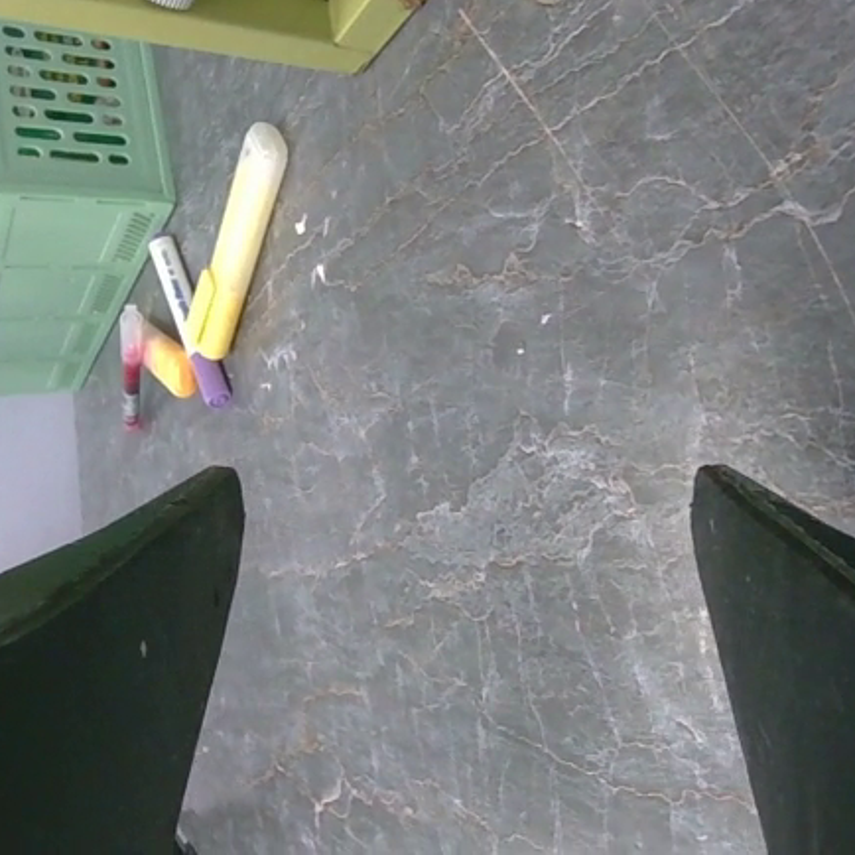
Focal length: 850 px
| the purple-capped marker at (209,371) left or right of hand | left |
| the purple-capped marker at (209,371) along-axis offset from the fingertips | 18.2 centimeters |
